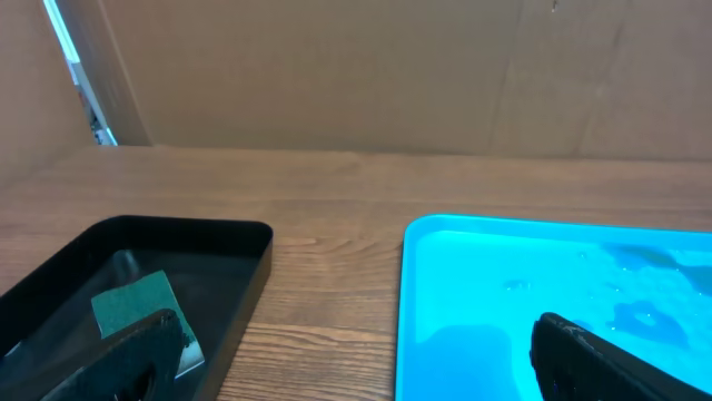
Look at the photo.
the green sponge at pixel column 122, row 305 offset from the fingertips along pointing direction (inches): 5.7
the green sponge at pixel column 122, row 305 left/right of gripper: left
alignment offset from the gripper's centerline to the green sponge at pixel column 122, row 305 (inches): left by 7.2 and down by 4.9
